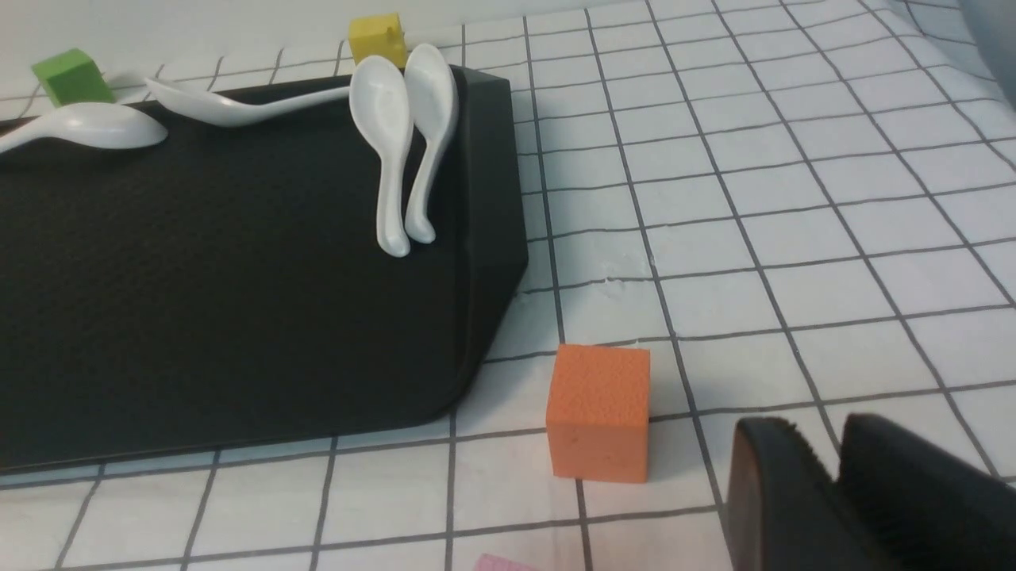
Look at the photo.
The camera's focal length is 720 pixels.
Query: Determine whether the orange cube seen at x=600, y=413 is wider than 0.052 m.
Result: No.
Query: Tell me the actual length of the orange cube seen at x=600, y=413.
Result: Around 0.047 m long.
